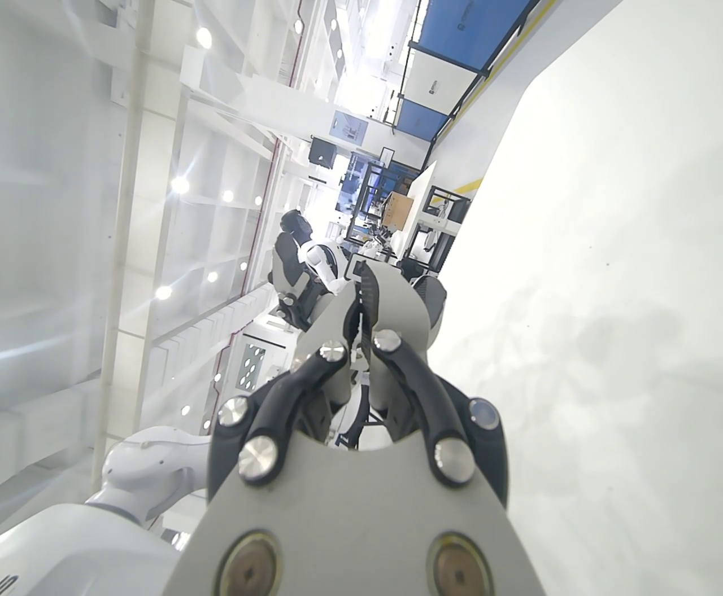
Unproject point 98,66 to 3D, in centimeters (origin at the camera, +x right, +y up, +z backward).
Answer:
(-259.1, 209.5, -238.7)

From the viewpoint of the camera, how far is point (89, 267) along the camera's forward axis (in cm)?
279.7

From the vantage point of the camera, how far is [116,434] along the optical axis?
3390mm

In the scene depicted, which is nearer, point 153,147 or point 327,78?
point 153,147

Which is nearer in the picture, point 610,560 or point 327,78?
point 610,560

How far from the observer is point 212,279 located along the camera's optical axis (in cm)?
457.1

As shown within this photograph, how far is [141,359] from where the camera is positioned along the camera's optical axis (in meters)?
3.22

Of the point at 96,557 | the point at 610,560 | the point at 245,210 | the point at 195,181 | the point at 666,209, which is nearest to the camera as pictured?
the point at 610,560

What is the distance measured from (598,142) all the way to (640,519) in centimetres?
32.0

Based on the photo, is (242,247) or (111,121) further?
(242,247)

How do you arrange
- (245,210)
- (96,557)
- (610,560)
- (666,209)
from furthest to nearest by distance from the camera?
(245,210) > (96,557) > (666,209) > (610,560)

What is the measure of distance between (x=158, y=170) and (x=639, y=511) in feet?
12.73

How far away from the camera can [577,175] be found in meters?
0.28

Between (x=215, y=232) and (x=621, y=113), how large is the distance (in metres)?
5.04

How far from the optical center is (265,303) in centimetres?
575.0

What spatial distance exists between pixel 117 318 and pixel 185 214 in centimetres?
157.5

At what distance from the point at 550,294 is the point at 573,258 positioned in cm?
4.0

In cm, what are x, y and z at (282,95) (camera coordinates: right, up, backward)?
(-111.8, 252.6, -337.2)

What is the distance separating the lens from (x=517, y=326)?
292 mm

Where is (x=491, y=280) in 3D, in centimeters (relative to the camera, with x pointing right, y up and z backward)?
(18.7, 0.6, -38.0)

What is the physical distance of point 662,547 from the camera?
0.13 meters

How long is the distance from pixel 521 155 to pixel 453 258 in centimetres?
22.1

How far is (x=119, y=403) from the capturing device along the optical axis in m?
3.31
